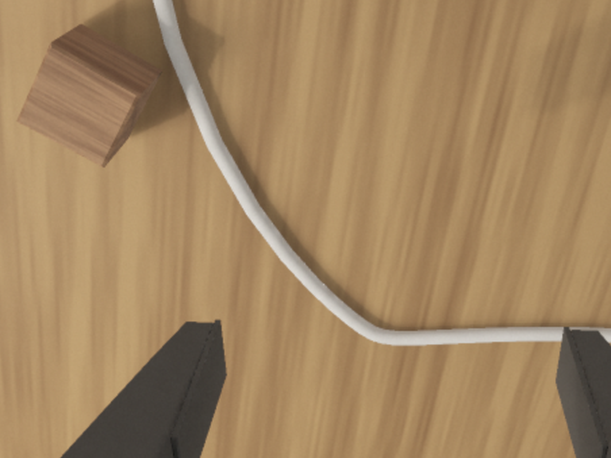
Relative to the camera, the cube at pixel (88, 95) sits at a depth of 18.4 cm.
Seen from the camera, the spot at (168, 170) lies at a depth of 21.4 cm.
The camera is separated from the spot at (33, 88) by 18.4 cm.
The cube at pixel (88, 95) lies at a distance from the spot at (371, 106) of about 6.8 cm.
